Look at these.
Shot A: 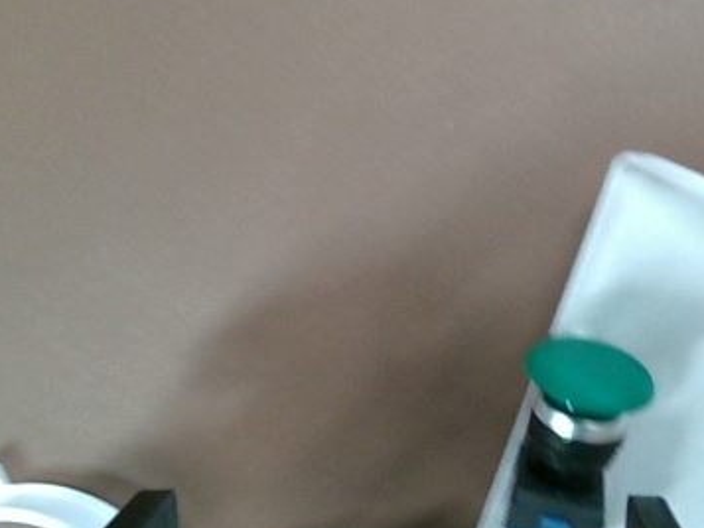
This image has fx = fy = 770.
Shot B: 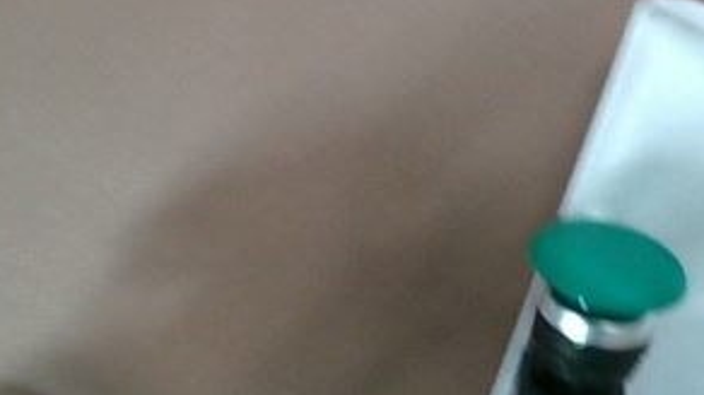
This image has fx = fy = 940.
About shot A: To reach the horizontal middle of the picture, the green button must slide left.
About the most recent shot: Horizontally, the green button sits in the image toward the right.
